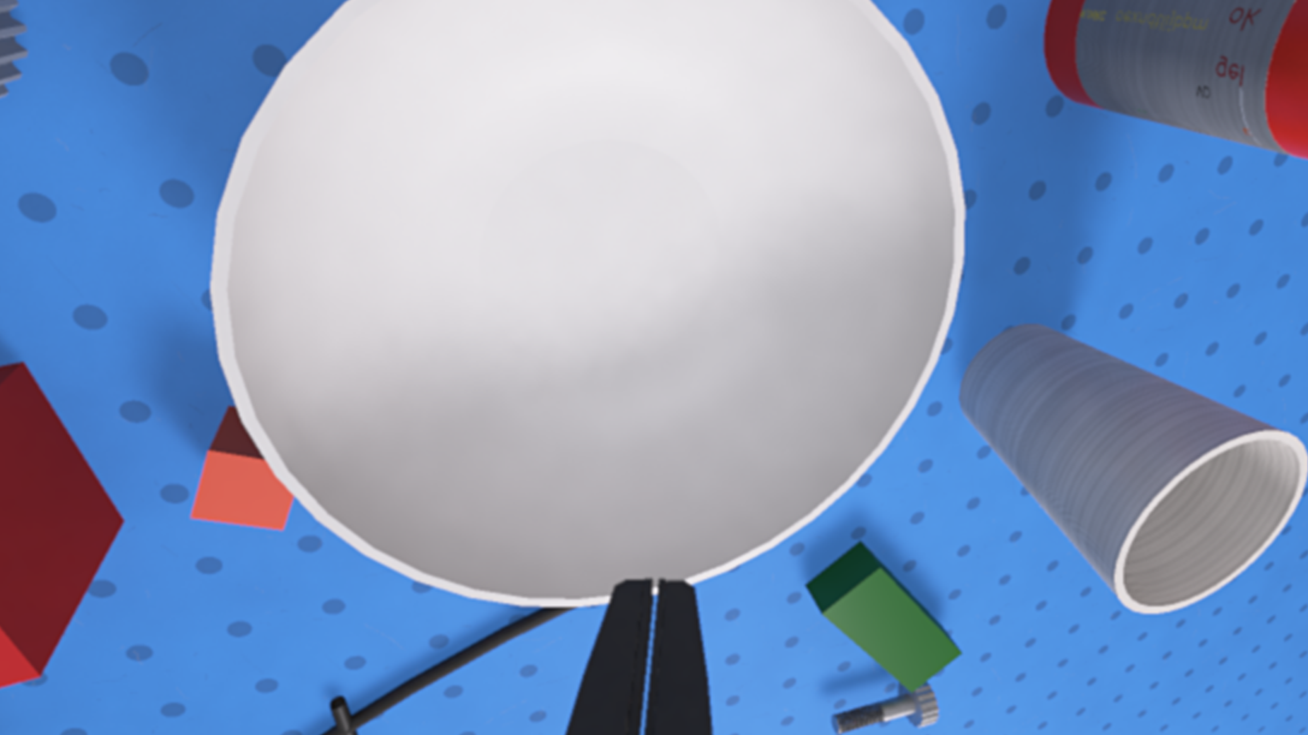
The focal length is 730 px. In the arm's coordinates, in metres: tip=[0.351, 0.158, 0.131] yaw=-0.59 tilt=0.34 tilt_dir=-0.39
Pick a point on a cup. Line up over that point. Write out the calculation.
Cup: at (1125, 458)
Going straight down, the gripper lands at: (557, 301)
Gap right in the picture: about 0.163 m
Gap up in the picture: about -0.042 m
Picture right, in the arm's axes = (cos(yaw), sin(yaw)) = (cos(-0.59), sin(-0.59)) = (0.831, -0.556)
Picture up, in the arm's axes = (-sin(yaw), cos(yaw)) = (0.556, 0.831)
Move = gap right * picture right + gap up * picture up = 0.163 * (0.831, -0.556) + (-0.042) * (0.556, 0.831) = (0.112, -0.126) m
Goal = tip + move = (0.351, 0.158) + (0.112, -0.126) = (0.463, 0.032) m
Distance to move = sqrt(0.112^2 + (-0.126)^2) = 0.169 m
Lined up before moving (within 0.02 m)? 0.169 >= 0.02, so no
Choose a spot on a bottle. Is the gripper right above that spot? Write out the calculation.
Bottle: at (1252, 40)
Going straight down, the gripper lands at: (557, 301)
Gap right in the picture: about 0.169 m
Gap up in the picture: about 0.078 m
Picture right, in the arm's axes = (cos(yaw), sin(yaw)) = (cos(-0.59), sin(-0.59)) = (0.831, -0.556)
Picture up, in the arm's axes = (-sin(yaw), cos(yaw)) = (0.556, 0.831)
Move = gap right * picture right + gap up * picture up = 0.169 * (0.831, -0.556) + 0.078 * (0.556, 0.831) = (0.184, -0.029) m
Goal = tip + move = (0.351, 0.158) + (0.184, -0.029) = (0.535, 0.129) m
Distance to move = sqrt(0.184^2 + (-0.029)^2) = 0.186 m
Lined up (within 0.02 m)? 0.186 >= 0.02, so no
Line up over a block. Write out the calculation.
Block: at (240, 480)
Going straight down, the gripper lands at: (557, 301)
Gap right in the picture: about -0.095 m
Gap up in the picture: about -0.033 m
Picture right, in the arm's axes = (cos(yaw), sin(yaw)) = (cos(-0.59), sin(-0.59)) = (0.831, -0.556)
Picture up, in the arm's axes = (-sin(yaw), cos(yaw)) = (0.556, 0.831)
Move = gap right * picture right + gap up * picture up = -0.095 * (0.831, -0.556) + (-0.033) * (0.556, 0.831) = (-0.097, 0.025) m
Goal = tip + move = (0.351, 0.158) + (-0.097, 0.025) = (0.254, 0.183) m
Distance to move = sqrt((-0.097)^2 + 0.025^2) = 0.100 m
Lined up before moving (within 0.02 m)? 0.100 >= 0.02, so no
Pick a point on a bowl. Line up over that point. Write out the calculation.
Bowl: at (588, 259)
Going straight down, the gripper lands at: (557, 301)
Gap right in the picture: about 0.011 m
Gap up in the picture: about 0.013 m
Picture right, in the arm's axes = (cos(yaw), sin(yaw)) = (cos(-0.59), sin(-0.59)) = (0.831, -0.556)
Picture up, in the arm's axes = (-sin(yaw), cos(yaw)) = (0.556, 0.831)
Move = gap right * picture right + gap up * picture up = 0.011 * (0.831, -0.556) + 0.013 * (0.556, 0.831) = (0.016, 0.005) m
Goal = tip + move = (0.351, 0.158) + (0.016, 0.005) = (0.367, 0.163) m
Distance to move = sqrt(0.016^2 + 0.005^2) = 0.017 m
Lined up before moving (within 0.02 m)? 0.017 < 0.02, so yes
